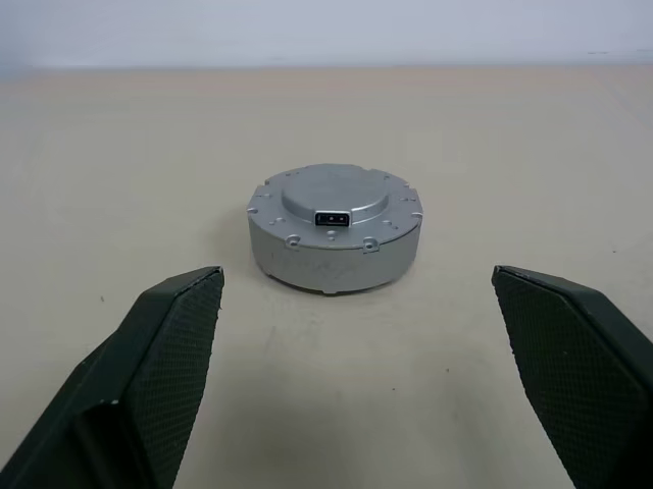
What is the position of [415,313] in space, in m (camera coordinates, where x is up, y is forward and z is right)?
(-0.030, 0.183, 0.041)

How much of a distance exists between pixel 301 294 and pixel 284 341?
1.23 inches

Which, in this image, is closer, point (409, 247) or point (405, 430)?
point (405, 430)

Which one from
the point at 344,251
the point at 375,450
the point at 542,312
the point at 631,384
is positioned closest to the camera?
the point at 631,384

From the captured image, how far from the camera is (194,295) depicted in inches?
3.22

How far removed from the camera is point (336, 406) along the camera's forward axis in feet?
0.46

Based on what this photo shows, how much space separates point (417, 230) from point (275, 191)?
0.08 meters

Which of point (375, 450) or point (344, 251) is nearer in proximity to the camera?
point (375, 450)

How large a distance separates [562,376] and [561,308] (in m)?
0.01

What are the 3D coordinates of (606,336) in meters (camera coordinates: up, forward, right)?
(-0.014, 0.063, 0.045)

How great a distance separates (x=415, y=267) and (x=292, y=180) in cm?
7.9

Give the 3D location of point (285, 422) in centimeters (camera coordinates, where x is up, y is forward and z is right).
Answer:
(-5.7, 13.0, -1.3)

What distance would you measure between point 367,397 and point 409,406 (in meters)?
0.01

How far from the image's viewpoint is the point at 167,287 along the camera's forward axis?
79mm

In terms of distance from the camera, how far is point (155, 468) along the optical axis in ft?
0.20

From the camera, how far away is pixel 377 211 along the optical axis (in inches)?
7.43

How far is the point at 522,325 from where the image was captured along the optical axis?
8.7 cm

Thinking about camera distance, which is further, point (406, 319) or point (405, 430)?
point (406, 319)

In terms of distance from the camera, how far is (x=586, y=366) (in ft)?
0.22

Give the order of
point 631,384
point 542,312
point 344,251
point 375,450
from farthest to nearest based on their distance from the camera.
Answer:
point 344,251, point 375,450, point 542,312, point 631,384

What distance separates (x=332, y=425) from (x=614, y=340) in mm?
94

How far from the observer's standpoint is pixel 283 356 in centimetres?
16.1

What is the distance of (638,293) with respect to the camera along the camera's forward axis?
191 millimetres
